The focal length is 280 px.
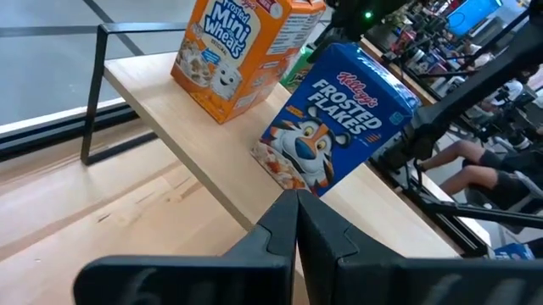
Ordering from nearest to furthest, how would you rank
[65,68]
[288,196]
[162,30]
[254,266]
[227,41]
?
[254,266] < [288,196] < [227,41] < [162,30] < [65,68]

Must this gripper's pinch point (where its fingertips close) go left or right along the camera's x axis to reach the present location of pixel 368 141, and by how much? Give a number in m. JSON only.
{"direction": "right", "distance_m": 0.057}

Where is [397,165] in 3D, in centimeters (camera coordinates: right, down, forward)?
(30.1, 2.6, 66.3)

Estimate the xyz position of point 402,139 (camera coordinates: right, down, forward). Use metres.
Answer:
(0.298, -0.036, 0.631)

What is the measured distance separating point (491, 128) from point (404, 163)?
134.8 cm

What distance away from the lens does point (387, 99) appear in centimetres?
17.6

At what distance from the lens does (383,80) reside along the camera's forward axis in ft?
0.582

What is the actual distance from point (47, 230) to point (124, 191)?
0.273 feet

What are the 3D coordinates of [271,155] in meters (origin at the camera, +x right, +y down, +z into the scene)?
(-0.001, 0.000, 0.243)

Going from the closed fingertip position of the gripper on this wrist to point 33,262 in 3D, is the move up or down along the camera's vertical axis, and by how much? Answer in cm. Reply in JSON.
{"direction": "down", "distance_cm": 7.8}

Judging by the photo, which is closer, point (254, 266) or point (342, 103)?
point (254, 266)

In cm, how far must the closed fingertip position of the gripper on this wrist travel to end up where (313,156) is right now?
11.5

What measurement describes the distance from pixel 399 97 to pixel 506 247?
571 millimetres

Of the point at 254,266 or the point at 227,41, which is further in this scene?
the point at 227,41

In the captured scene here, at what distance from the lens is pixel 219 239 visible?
0.357 meters

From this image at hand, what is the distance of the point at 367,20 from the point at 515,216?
0.523 m

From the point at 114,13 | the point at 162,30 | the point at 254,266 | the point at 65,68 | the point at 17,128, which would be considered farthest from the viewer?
the point at 114,13

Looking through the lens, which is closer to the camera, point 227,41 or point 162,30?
point 227,41

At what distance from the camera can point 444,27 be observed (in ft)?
5.369

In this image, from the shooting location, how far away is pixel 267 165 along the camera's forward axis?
0.250 m

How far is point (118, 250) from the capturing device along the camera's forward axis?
0.943 ft

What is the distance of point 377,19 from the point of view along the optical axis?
1.495 feet

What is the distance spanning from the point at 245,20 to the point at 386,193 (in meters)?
0.263

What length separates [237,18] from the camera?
209 millimetres

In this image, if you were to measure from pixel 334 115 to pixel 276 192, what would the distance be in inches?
3.46

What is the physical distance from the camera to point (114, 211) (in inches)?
12.23

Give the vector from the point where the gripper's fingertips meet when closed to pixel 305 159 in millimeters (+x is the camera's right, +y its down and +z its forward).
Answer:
(16, -15, 116)
